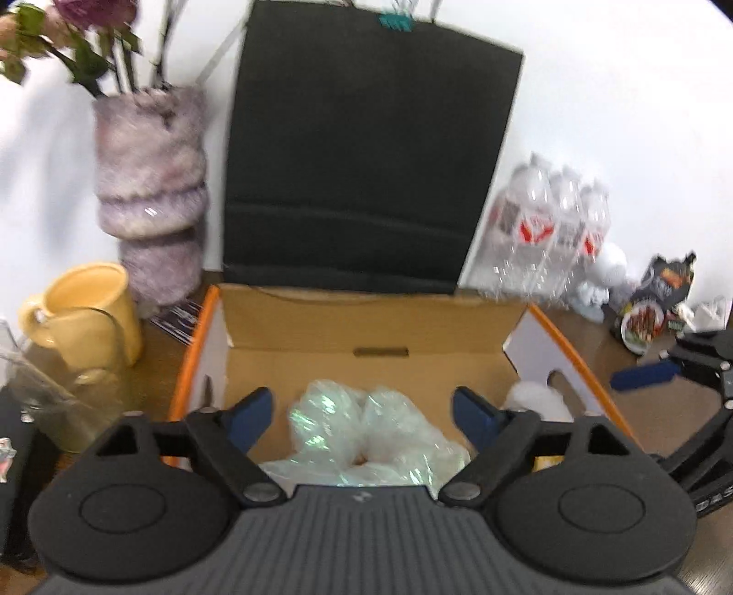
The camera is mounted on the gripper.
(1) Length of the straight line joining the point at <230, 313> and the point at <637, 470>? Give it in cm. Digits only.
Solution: 28.6
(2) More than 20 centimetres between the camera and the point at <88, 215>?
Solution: yes
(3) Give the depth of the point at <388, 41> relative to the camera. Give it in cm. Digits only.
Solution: 21.6
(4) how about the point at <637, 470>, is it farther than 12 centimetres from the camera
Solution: no
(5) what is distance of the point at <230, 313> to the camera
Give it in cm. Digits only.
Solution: 27.6
